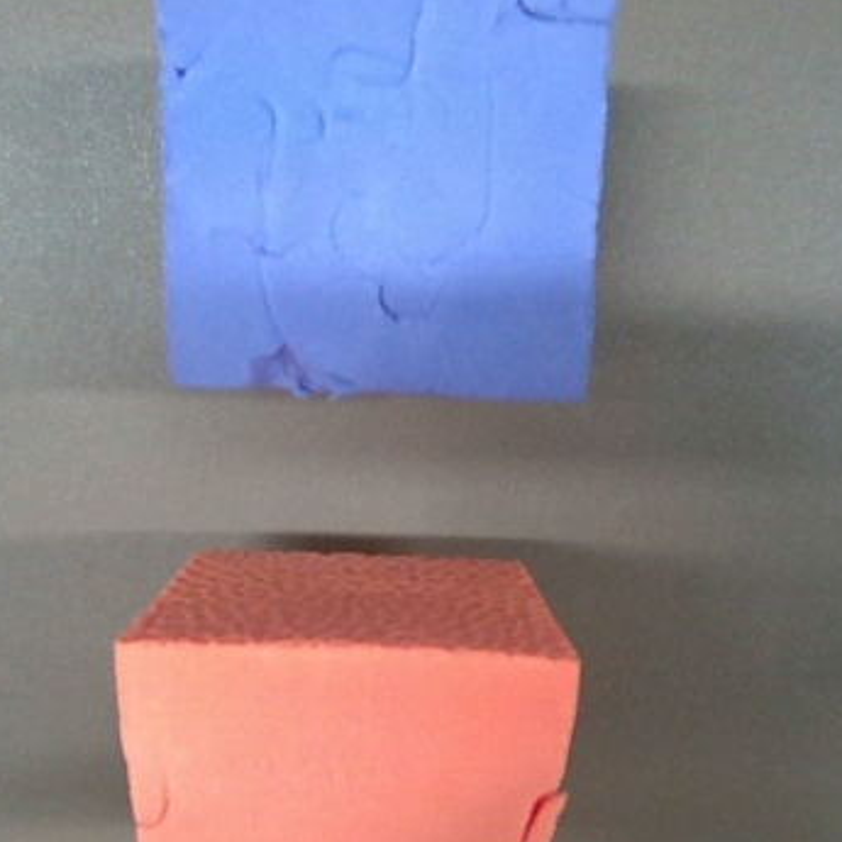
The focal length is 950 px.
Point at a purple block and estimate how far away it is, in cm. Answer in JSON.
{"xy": [386, 118], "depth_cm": 13.0}
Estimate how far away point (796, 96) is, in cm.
18.3
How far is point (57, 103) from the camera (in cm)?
18.1
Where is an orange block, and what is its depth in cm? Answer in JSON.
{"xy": [347, 723], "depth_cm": 12.0}
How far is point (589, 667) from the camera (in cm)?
21.4
